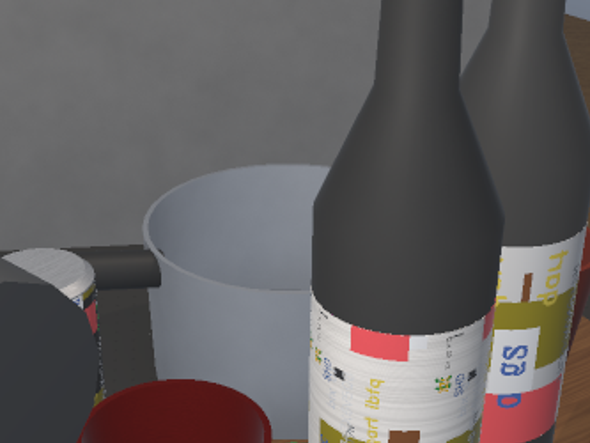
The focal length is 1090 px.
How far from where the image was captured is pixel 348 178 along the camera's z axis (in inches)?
16.28

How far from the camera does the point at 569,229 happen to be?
1.608ft

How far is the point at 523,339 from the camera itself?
1.663 ft

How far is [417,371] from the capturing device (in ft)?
1.394

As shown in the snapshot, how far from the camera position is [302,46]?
3.136 feet

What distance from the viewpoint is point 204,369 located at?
23.39 inches

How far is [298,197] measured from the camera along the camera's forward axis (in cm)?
71.4

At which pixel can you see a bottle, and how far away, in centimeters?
(403,295), 41.0 centimeters

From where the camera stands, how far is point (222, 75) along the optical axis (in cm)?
95.8
